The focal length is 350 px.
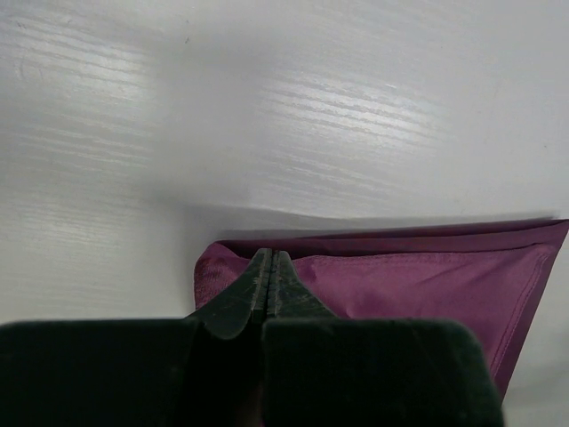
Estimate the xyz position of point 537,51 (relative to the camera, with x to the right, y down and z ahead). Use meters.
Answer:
(0.137, -0.092, 0.189)

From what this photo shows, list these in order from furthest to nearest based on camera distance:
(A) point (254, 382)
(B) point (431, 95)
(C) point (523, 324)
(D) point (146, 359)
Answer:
(C) point (523, 324) → (B) point (431, 95) → (A) point (254, 382) → (D) point (146, 359)

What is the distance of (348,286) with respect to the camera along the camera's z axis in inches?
8.44

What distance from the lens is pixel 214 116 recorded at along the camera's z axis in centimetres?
16.1

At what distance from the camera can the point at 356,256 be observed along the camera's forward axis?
0.209 meters

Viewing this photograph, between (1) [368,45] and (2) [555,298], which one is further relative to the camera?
(2) [555,298]

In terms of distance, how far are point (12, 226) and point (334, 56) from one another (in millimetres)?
169

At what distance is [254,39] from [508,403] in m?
0.361

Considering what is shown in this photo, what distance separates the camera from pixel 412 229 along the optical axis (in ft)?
0.702

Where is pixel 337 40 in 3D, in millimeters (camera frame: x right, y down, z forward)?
(24, -84, 163)

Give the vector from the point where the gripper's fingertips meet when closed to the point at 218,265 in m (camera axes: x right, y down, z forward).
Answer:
(-0.029, 0.008, 0.028)

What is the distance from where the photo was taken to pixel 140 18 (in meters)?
0.141

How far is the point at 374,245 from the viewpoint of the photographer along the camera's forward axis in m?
0.203

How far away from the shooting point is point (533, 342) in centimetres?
28.6

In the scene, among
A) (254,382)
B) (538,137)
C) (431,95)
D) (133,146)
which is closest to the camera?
(254,382)

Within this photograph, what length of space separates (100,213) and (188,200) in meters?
0.041

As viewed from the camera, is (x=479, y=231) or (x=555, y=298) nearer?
(x=479, y=231)

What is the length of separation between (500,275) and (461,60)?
0.151 meters

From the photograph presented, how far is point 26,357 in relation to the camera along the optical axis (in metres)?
0.031

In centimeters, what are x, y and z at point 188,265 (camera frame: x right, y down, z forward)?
(-5.3, 2.5, 18.5)

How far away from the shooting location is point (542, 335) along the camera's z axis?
28.6cm

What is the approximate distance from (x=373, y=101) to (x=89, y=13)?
0.131m

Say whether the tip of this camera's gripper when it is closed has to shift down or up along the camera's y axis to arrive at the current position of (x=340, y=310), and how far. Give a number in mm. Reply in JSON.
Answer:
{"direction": "down", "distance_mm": 42}

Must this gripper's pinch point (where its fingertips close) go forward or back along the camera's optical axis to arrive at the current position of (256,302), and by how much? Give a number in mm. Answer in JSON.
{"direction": "back", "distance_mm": 61}

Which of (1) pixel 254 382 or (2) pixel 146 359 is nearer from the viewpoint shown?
(2) pixel 146 359

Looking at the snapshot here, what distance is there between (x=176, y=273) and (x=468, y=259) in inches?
7.28

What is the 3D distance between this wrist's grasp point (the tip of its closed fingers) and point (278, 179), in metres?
0.048
